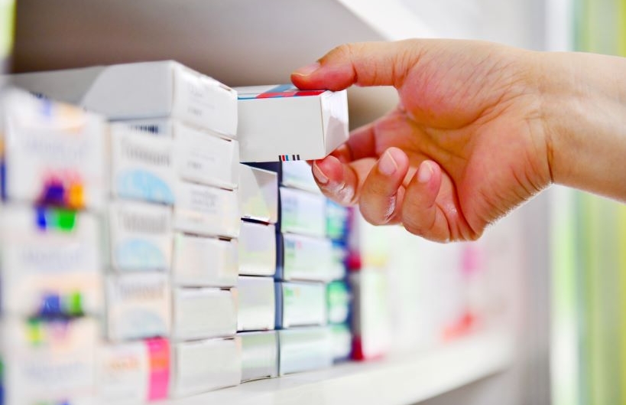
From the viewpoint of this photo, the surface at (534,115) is 70.9 cm away.
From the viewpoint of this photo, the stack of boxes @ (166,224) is 53.7 cm away.
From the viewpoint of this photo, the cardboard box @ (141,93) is 55.0 cm away.
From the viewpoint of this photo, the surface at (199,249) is 56.4 cm away.
